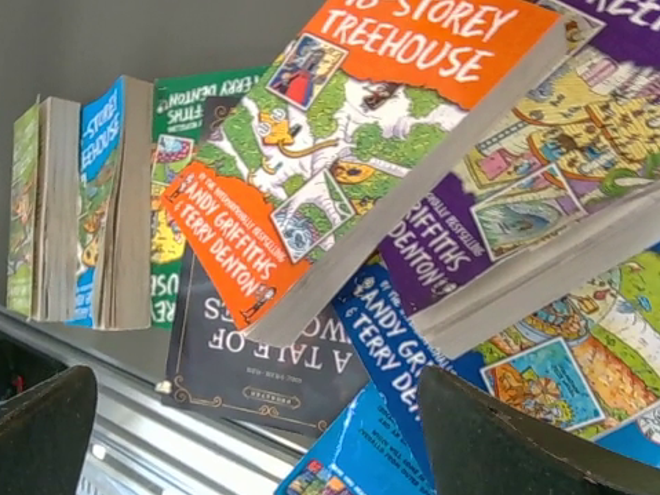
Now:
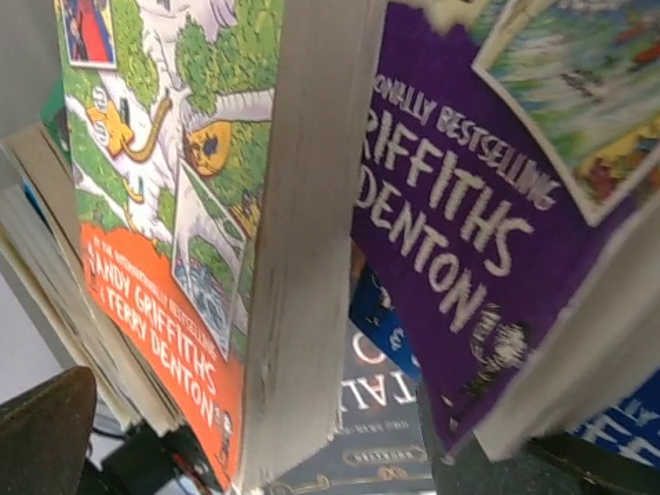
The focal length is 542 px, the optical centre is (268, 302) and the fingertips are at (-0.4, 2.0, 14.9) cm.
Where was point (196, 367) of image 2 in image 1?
[255, 264]
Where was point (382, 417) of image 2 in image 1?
[288, 371]
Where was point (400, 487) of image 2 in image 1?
[264, 421]
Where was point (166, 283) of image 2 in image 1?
[259, 217]
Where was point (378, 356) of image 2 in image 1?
[313, 332]
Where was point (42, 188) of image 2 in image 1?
[126, 123]
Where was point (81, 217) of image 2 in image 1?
[199, 158]
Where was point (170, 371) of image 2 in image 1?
[221, 264]
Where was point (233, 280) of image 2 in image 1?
[331, 228]
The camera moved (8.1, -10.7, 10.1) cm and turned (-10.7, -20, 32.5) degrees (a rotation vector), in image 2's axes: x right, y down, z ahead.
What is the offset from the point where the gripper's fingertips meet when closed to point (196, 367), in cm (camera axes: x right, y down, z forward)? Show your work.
In image 1: (255, 264)
Lens distortion: small
Without the rotation = (255, 264) rotated by (10.7, 20, -32.5) degrees = (393, 119)
Shift in y = 119 − 367 = -248 px
Pixels from centre = 119 − 302 = -183 px
Depth = (focal length × move down − pixels from centre × move ahead) / shift = (542 × (-10.7) − (-183) × 10.1) / (-248) = (-5799.4 − (-1848.3)) / (-248) = -3951.1 / (-248) = 15.9 cm
Right of the camera = (x − centre x) × depth / focal length = (196 − 268) × 15.9 / 542 = -2.1 cm
Down from the camera = (y − centre y) × depth / focal length = (367 − 302) × 15.9 / 542 = 1.9 cm
Offset = (right, down, depth) − fingertips = (-2.1, 1.9, 15.9) − (-0.4, 2.0, 14.9) = (-1.7, -0.1, 1.0) cm
Between the fingers? maybe
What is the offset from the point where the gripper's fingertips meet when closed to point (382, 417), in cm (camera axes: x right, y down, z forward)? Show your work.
In image 1: (288, 371)
Lens distortion: small
Without the rotation = (288, 371) rotated by (10.7, 20, -32.5) degrees = (486, 196)
Shift in y = 196 − 417 = -221 px
Pixels from centre = 196 − 302 = -106 px
Depth = (focal length × move down − pixels from centre × move ahead) / shift = (542 × (-10.7) − (-106) × 10.1) / (-221) = (-5799.4 − (-1070.6)) / (-221) = -4728.8 / (-221) = 21.4 cm
Right of the camera = (x − centre x) × depth / focal length = (382 − 268) × 21.4 / 542 = 4.5 cm
Down from the camera = (y − centre y) × depth / focal length = (417 − 302) × 21.4 / 542 = 4.5 cm
Offset = (right, down, depth) − fingertips = (4.5, 4.5, 21.4) − (-0.4, 2.0, 14.9) = (4.9, 2.5, 6.5) cm
Between the fingers? no
